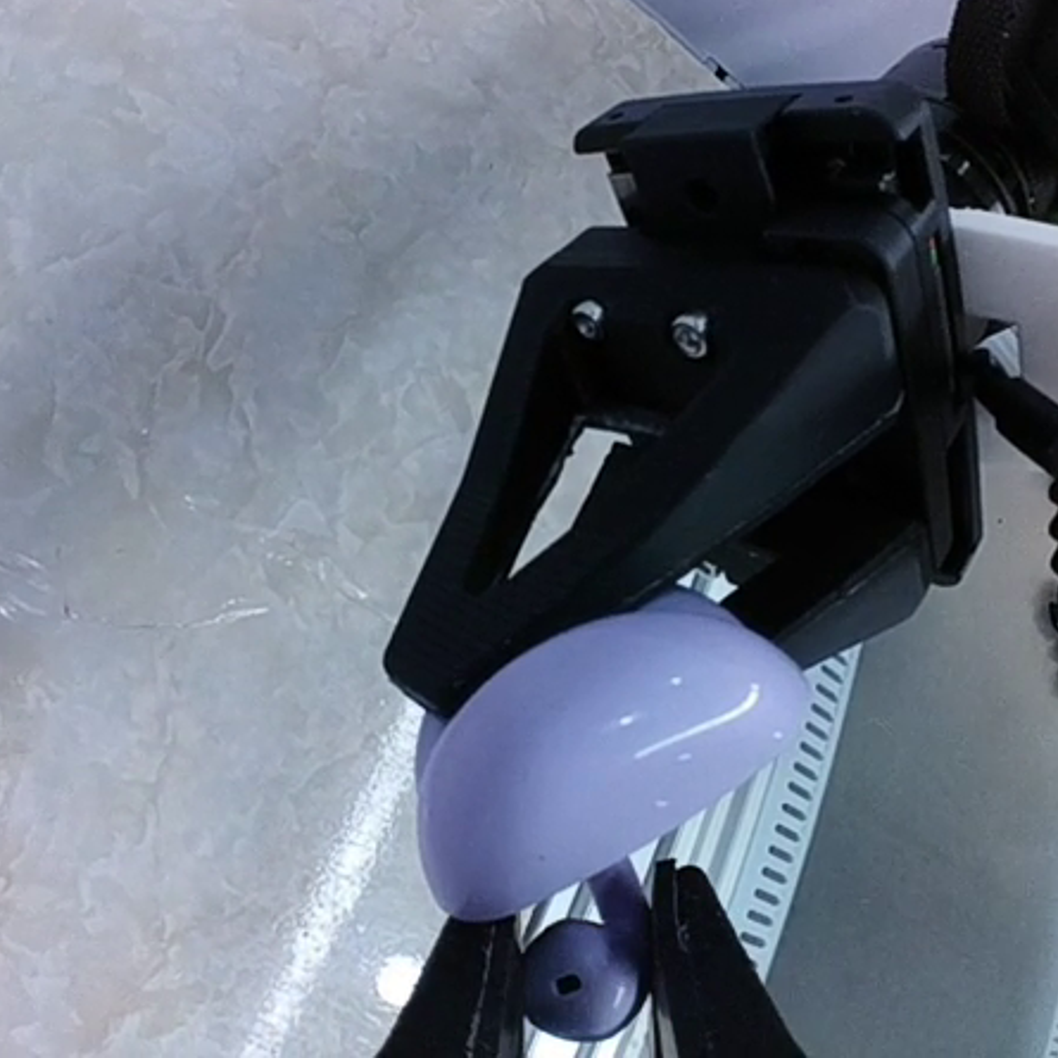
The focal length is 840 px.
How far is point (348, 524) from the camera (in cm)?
29.7
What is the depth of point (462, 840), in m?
0.077
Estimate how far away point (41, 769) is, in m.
0.215
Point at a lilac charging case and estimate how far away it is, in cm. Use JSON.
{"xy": [605, 759], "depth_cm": 7.8}
